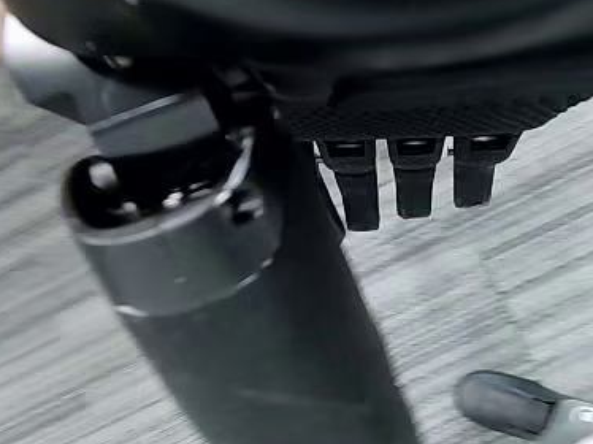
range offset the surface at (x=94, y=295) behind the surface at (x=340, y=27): 61cm.
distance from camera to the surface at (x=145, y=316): 6cm.
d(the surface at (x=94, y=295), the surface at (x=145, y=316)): 65cm.
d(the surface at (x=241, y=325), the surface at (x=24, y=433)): 73cm.
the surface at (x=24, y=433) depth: 66cm.
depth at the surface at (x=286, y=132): 7cm.
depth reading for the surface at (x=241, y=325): 6cm.
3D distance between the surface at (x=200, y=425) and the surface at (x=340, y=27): 6cm.
